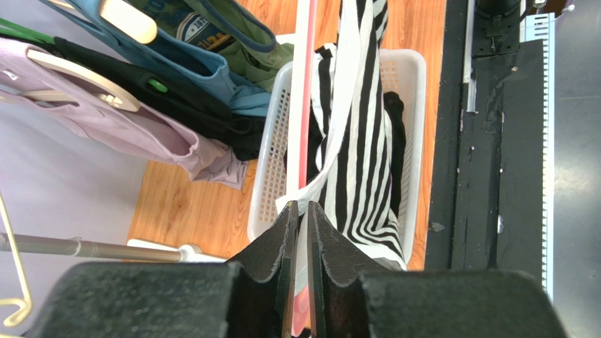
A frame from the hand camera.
side-to-side offset of the white perforated basket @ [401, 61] from fingertips
(A) left 15.4cm
(B) right 15.4cm
(B) right 15.4cm
How far away does the white perforated basket sit from the point where this was shot?
(A) 25.6cm
(B) 13.4cm
(C) 48.9cm
(D) 93.5cm
(C) 48.9cm
Along the approach vector, what's the offset from the TCP to the black fabric @ [186, 103]?
(A) 45.5cm
(B) 26.0cm
(C) 139.7cm
(D) 79.7cm
(B) 26.0cm
I need to center on the black fabric @ [186, 103]. Shift left or right?
(A) left
(B) right
(A) left
